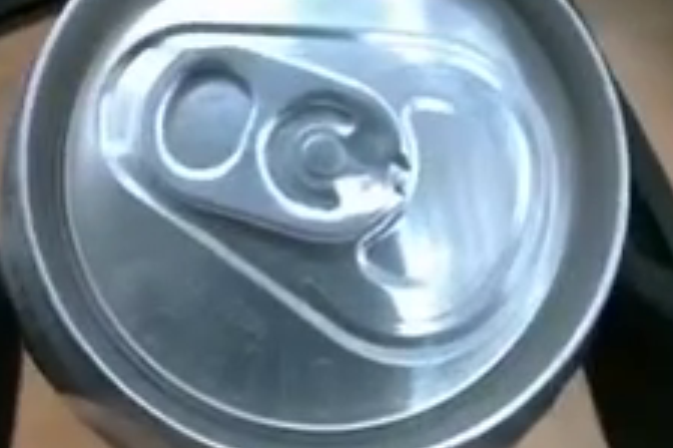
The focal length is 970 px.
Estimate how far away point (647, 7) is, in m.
0.22
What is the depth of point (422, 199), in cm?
9.0
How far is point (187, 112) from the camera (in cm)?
9.2
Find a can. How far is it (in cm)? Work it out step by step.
Pixel: (310, 196)
Edge pixels: (21, 99), (605, 294)
Apparent size = √((605 - 21)² + (294 - 99)²) = 616 px
True size ≈ 5.6 cm
Depth = focal length · true size / apparent size = 970 · 5.6 / 616 = 8.8 cm
